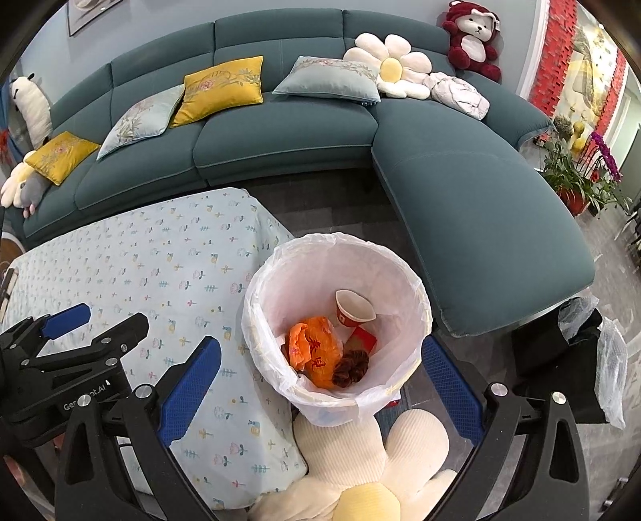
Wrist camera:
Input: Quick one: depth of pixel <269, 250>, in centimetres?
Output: 49.5 cm
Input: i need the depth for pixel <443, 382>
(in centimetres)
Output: 8.8 cm
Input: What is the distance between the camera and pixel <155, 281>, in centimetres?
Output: 37.1 cm
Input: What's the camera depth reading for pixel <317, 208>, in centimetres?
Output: 108.2 cm
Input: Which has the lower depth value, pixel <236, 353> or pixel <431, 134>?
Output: pixel <236, 353>
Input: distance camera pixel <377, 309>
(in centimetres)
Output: 45.7 cm
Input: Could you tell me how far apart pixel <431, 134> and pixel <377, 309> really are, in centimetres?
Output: 67.7 cm
